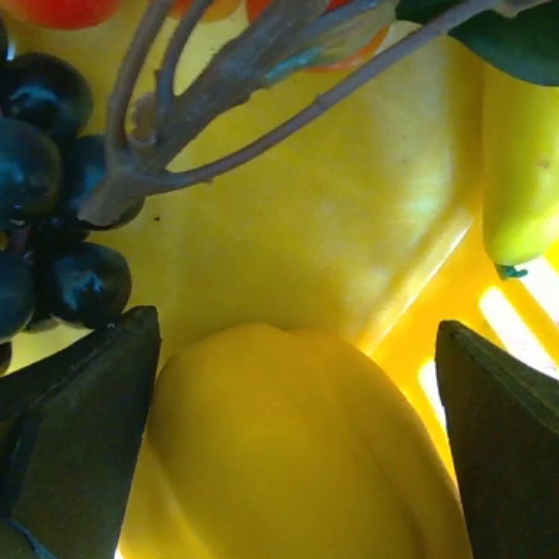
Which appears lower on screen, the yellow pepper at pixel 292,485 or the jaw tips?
the yellow pepper at pixel 292,485

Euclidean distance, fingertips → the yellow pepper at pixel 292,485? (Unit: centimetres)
4.7 cm

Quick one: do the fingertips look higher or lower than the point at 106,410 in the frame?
higher

